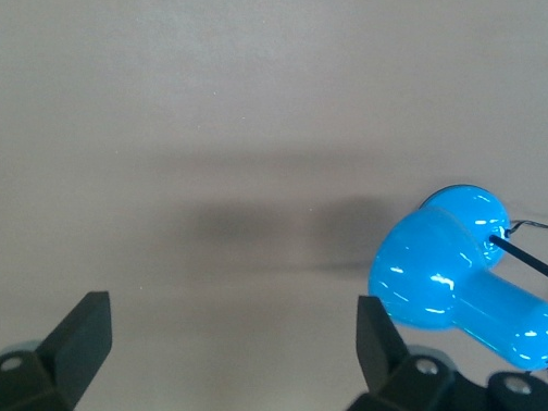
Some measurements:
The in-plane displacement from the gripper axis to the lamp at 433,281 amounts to 14.8 centimetres right and 6.5 centimetres down.
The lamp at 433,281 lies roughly 23.3 centimetres from the fingertips.
